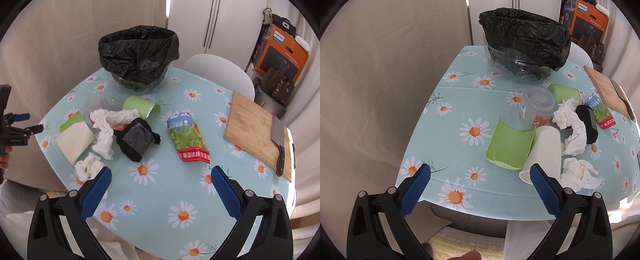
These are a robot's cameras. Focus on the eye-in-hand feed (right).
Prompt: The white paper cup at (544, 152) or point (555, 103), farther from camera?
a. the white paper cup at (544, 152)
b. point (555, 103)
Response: b

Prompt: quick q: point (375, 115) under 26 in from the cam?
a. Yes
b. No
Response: a

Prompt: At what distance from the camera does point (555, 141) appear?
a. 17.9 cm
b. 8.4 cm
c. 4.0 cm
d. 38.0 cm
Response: a

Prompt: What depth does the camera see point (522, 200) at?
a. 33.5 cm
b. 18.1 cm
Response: b

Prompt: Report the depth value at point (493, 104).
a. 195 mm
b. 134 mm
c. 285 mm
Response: c

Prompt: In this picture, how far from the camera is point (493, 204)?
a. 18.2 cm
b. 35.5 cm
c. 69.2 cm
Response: a

